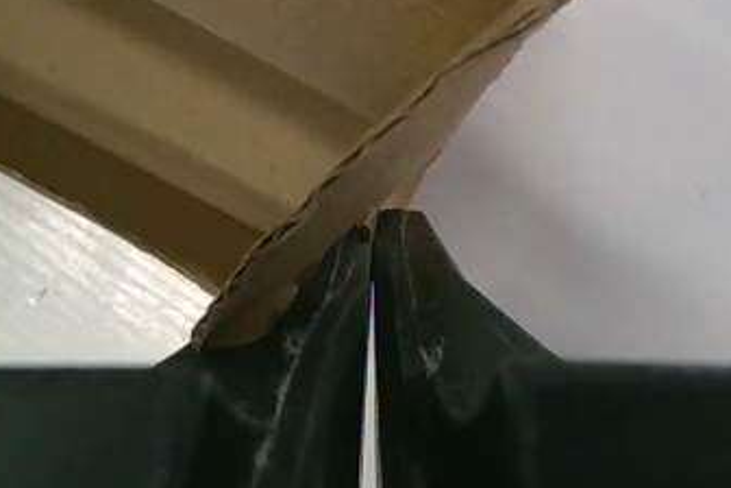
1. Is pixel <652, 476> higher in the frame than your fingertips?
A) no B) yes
A)
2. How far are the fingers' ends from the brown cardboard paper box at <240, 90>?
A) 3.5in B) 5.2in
A)
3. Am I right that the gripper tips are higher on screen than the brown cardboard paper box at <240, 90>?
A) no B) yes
A)
